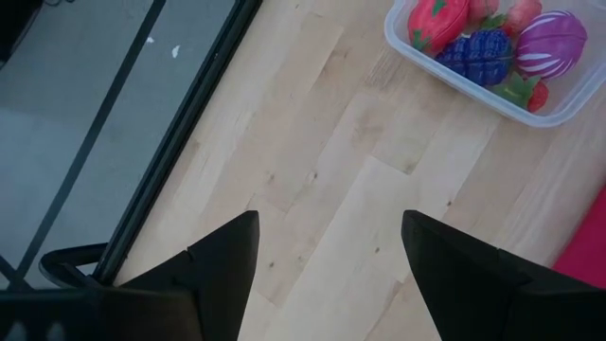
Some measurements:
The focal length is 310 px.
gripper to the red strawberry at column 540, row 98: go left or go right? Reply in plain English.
Right, as far as I can tell.
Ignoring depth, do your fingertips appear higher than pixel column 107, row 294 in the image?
Yes.
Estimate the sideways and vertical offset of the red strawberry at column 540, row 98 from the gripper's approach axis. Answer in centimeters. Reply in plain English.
The in-plane displacement from the gripper axis to the red strawberry at column 540, row 98 amounts to 19.3 centimeters right and 2.7 centimeters up.
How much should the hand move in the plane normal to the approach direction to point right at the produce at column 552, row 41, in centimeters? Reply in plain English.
19.0 centimeters right and 7.2 centimeters up should do it.
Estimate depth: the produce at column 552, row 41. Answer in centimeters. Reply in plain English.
About 24.6 centimeters.
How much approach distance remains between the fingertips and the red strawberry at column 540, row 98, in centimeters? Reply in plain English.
It's 17.4 centimeters.
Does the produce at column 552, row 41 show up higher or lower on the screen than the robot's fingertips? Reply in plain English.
In the image, the produce at column 552, row 41 appears higher than the robot's fingertips.
